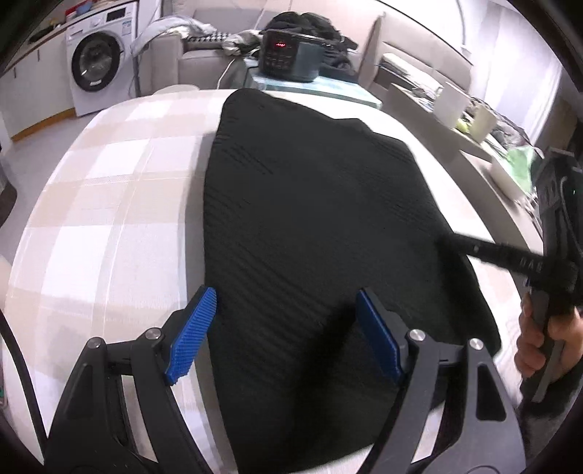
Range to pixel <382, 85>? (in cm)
211.5cm
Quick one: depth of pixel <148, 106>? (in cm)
35.3cm
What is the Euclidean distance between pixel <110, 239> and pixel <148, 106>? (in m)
0.335m
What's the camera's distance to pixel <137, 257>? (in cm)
17.1cm
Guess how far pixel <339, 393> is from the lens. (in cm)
10.6cm
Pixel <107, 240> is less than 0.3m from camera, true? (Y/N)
Y
